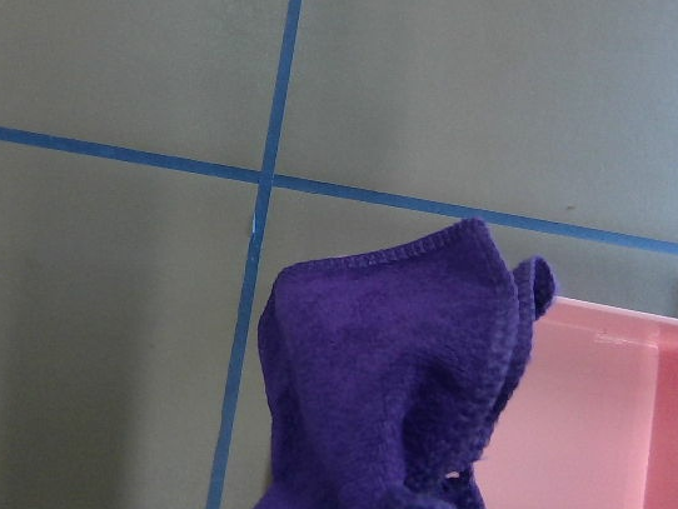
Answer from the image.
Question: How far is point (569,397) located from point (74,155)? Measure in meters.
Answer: 0.433

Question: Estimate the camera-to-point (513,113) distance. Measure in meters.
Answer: 0.495

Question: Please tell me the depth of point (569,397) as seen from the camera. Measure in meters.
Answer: 0.478

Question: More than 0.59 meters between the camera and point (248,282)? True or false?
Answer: false

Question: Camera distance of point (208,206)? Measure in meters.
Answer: 0.443

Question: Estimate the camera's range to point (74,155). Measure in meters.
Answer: 0.428

